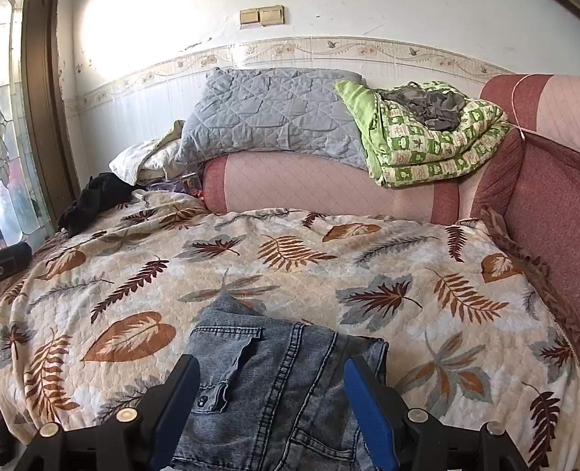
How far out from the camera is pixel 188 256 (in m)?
0.590

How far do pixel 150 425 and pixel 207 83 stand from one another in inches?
41.44

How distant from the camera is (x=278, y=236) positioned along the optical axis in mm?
666

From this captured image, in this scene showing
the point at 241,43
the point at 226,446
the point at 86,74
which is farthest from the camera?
the point at 86,74

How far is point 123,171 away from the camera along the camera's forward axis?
2.863 ft

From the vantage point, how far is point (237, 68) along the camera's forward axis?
94.9 centimetres

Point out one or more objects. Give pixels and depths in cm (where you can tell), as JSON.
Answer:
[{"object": "grey pillow", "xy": [265, 111], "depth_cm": 78.2}, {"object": "pink headboard", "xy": [565, 199]}, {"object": "folded green quilt", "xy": [436, 139], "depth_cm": 62.5}, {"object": "pink bolster", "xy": [334, 185], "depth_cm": 78.8}, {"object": "grey-blue denim pants", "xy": [283, 402], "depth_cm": 22.8}]

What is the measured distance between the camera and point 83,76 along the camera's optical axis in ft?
3.286

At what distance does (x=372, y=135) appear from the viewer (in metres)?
0.672

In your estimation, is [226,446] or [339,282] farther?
[339,282]

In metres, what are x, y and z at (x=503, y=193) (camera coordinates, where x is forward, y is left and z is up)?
(0.684, -0.652, 0.161)

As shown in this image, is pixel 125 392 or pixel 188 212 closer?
pixel 125 392

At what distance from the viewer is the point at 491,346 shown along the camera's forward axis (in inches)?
12.91

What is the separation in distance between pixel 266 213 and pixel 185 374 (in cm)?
71.9

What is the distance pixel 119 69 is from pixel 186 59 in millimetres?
369

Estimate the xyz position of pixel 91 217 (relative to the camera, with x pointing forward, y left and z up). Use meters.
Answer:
(0.792, 0.664, 0.090)

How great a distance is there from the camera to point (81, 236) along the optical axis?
0.722 m

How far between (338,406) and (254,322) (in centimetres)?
13.8
